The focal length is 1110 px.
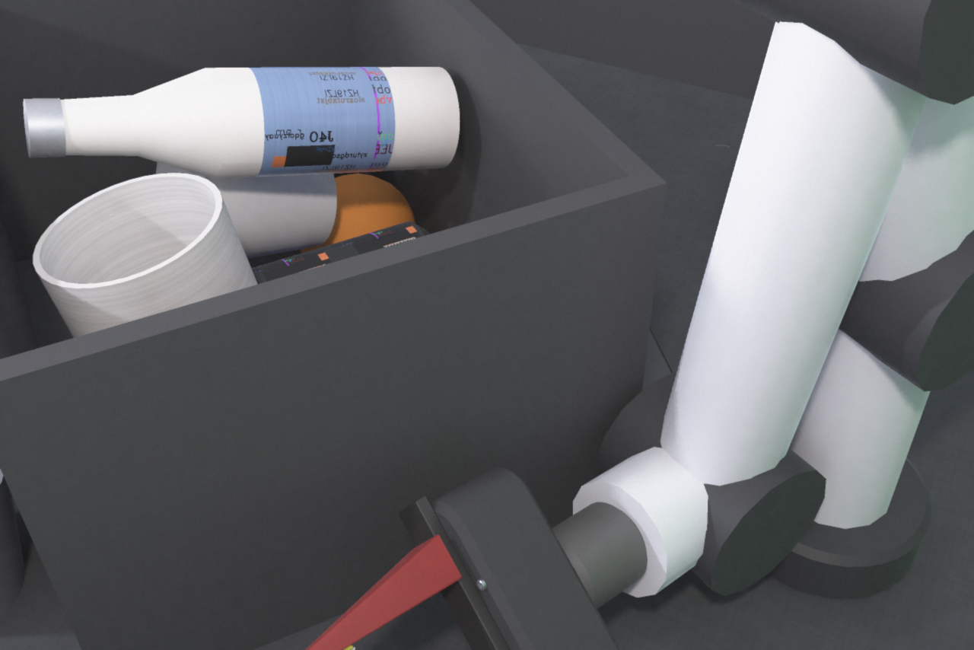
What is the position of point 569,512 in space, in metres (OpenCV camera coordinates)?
(0.047, 0.106, 0.624)

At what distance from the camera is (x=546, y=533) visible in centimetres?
48.9

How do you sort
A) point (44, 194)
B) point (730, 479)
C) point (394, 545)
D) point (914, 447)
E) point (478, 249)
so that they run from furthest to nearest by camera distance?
1. point (44, 194)
2. point (914, 447)
3. point (394, 545)
4. point (730, 479)
5. point (478, 249)

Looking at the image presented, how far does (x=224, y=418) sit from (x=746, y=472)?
9.47 inches

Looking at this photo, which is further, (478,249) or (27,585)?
(27,585)

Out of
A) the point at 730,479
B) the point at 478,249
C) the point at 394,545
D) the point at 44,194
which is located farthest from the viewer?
the point at 44,194

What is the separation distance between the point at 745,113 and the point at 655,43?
80.84 inches

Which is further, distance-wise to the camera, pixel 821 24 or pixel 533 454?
pixel 533 454

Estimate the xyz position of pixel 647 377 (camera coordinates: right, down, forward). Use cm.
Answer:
(10.2, 3.4, 70.7)

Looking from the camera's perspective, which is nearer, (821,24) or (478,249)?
(821,24)

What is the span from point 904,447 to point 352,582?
28.8 cm

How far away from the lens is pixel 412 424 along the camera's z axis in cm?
51.9

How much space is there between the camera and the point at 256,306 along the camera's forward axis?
43.6cm

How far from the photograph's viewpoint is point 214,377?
0.45 m

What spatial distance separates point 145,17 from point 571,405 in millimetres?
410

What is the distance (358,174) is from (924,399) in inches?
15.59

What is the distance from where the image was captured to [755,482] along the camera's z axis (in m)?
0.52

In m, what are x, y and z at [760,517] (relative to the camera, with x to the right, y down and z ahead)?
(0.131, 0.092, 0.527)

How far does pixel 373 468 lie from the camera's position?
1.726 ft

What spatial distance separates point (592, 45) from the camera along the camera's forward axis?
2923 mm

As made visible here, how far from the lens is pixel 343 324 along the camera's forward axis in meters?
0.46

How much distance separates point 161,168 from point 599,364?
0.32 m

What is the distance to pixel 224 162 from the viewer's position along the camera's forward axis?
1.947ft
